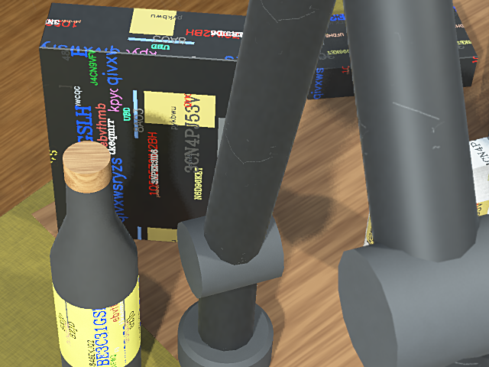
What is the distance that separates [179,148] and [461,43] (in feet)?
1.182

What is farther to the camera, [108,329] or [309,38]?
[108,329]

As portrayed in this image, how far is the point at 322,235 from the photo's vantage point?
102.6 cm

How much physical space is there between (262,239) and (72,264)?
0.128 meters

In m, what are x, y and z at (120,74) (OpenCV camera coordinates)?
(-0.092, -0.081, 0.883)

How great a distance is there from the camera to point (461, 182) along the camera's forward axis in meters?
0.466

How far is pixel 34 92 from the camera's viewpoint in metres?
2.255

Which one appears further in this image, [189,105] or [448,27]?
[189,105]

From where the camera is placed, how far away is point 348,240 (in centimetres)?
102.3

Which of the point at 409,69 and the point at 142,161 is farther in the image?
the point at 142,161

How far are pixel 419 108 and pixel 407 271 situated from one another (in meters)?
0.063

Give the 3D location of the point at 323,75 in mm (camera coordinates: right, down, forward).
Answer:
(75, -102, 1128)

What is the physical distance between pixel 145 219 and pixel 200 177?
0.231 feet

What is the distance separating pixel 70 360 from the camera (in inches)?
34.19

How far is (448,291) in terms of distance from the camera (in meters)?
0.458

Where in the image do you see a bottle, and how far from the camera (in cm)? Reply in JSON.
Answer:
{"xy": [95, 268], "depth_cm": 79.2}

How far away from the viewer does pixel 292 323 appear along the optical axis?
3.142 feet

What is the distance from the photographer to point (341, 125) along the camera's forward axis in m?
1.126
